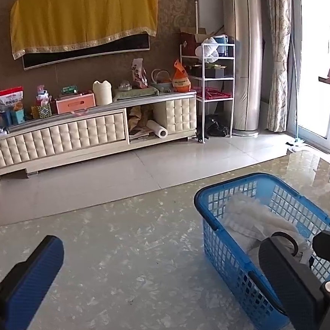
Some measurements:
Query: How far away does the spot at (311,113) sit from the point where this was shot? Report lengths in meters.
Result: 1.869 m.
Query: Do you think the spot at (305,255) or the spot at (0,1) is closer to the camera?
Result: The spot at (305,255).
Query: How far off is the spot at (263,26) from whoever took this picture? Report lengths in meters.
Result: 1.786 m.
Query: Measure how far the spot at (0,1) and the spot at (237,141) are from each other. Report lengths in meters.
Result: 2.378 m.
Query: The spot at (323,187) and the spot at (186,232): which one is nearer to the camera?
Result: The spot at (186,232).
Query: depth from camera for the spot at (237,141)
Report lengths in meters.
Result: 1.980 m.
